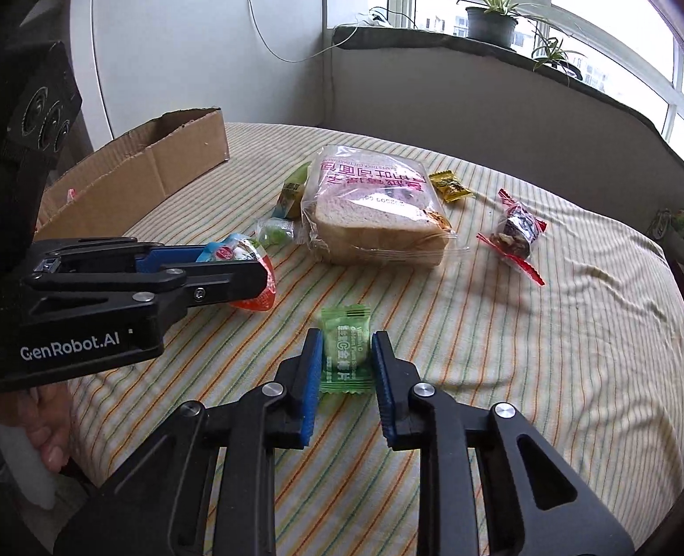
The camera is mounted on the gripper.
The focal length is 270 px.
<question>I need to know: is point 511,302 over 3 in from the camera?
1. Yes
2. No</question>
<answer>1</answer>
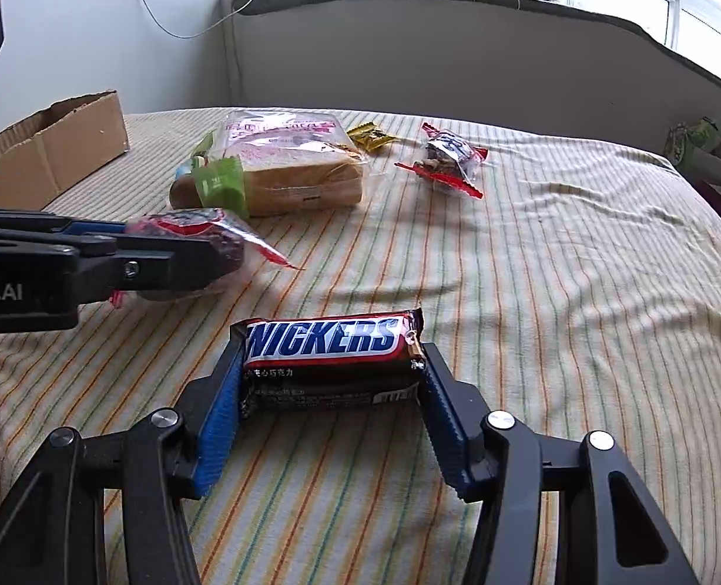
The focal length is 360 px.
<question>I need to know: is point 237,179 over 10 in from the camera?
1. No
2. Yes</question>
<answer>1</answer>
